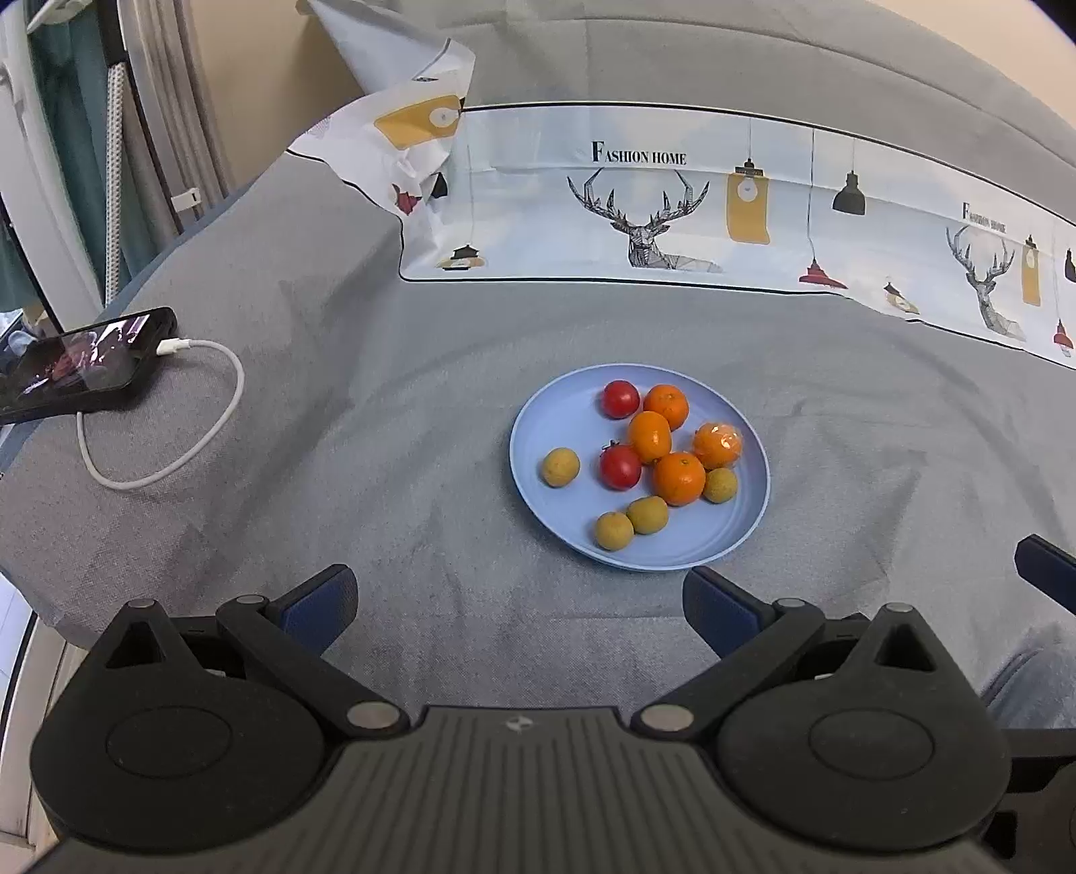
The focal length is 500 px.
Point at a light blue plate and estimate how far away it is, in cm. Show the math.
Pixel: (562, 414)
Edge pixels: (513, 425), (765, 509)
Span in pixels = √((765 - 513)² + (509 - 425)²) = 266 px
Real span ≈ 19.5 cm
Depth = focal length × real span / span in pixels = 500 × 19.5 / 266 = 36.7 cm
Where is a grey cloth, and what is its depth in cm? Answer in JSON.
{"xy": [916, 447], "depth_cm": 37.2}
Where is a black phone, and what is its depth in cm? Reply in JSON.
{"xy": [102, 365], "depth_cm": 21.1}
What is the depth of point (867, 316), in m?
0.501
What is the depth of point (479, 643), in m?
0.288
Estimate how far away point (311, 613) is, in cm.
10.7
